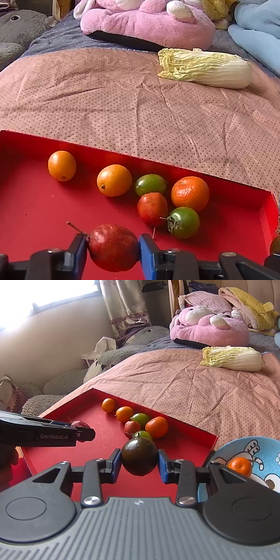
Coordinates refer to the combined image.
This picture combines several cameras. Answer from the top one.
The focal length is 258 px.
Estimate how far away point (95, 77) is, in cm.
46.2
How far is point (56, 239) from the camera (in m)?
0.226
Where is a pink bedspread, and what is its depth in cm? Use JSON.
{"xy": [107, 103], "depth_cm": 40.6}
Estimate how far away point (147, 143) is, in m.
0.342
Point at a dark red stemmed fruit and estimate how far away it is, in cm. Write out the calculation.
Location: (113, 248)
Opposite edges: (113, 224), (114, 272)
Span in pixels = sqrt((114 - 113)^2 + (272 - 224)^2) = 48 px
True span: about 2.7 cm
Depth = focal length * true span / span in pixels = 258 * 2.7 / 48 = 14.5 cm
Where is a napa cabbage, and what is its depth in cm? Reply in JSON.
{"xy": [205, 68], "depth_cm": 46.9}
